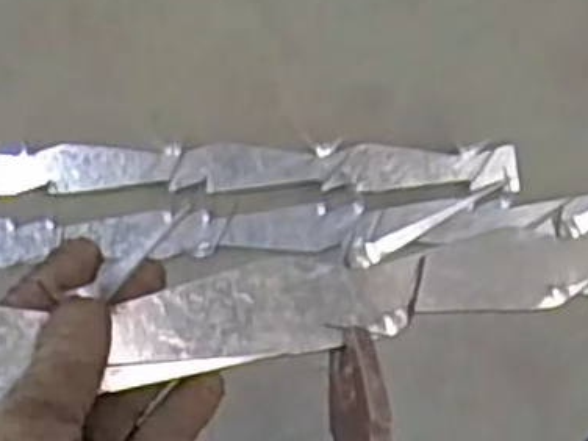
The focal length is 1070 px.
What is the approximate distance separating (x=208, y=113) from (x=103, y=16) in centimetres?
13.4

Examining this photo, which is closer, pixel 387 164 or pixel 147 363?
pixel 147 363

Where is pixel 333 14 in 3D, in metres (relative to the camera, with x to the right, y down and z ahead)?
(0.035, -0.185, 0.973)

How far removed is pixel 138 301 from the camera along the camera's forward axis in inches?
16.77

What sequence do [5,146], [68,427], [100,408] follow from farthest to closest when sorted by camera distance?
[5,146], [100,408], [68,427]

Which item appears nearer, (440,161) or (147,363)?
(147,363)

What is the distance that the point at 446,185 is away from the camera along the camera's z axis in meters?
0.931

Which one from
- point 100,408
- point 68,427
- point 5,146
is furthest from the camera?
point 5,146

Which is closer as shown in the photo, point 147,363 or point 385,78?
point 147,363

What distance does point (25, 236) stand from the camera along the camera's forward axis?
34.24 inches

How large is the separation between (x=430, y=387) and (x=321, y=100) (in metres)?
0.264

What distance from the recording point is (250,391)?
856 millimetres

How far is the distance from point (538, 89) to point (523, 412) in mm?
296

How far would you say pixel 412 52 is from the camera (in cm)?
97.8

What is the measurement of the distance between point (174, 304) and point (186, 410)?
4.3 cm

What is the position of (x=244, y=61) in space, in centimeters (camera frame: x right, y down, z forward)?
(-4.4, -14.1, 95.4)

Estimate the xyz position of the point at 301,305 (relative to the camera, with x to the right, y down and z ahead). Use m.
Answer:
(0.003, 0.037, 0.457)

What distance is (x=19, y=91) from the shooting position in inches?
36.40

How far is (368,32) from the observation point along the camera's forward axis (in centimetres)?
97.3

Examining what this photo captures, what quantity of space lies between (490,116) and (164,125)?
287mm

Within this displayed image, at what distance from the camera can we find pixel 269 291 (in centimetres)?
45.4

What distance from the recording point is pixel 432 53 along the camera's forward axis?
981mm

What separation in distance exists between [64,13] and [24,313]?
59.8 cm
